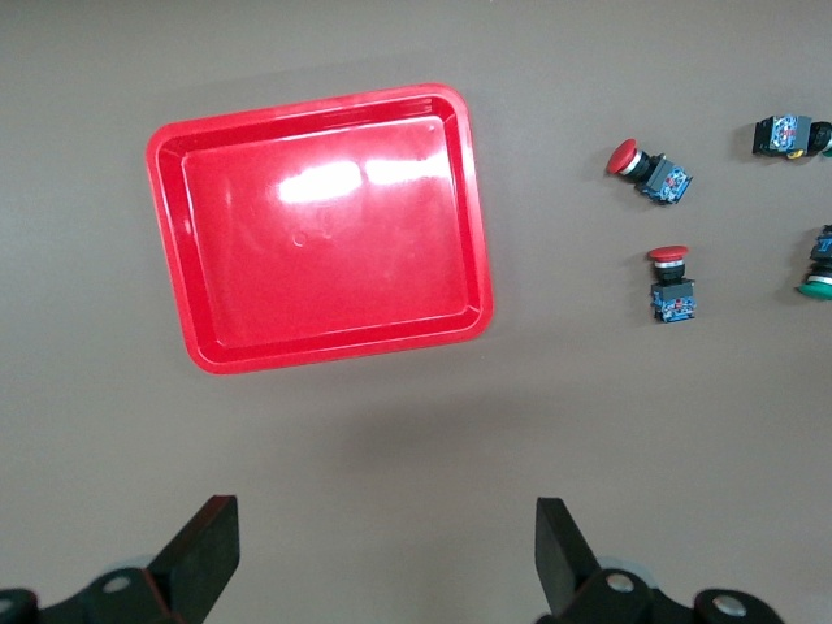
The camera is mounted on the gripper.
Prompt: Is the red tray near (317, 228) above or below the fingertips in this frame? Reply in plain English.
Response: The red tray near (317, 228) appears above the fingertips in the frame.

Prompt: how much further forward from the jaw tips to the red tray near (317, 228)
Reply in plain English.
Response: Along the tool axis, the red tray near (317, 228) sits beyond the tool tip by 39.4 centimeters.

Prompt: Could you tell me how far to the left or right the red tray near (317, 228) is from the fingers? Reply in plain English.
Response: The lateral shift required before the jaws line up with the red tray near (317, 228) is 10.1 centimeters to the left.

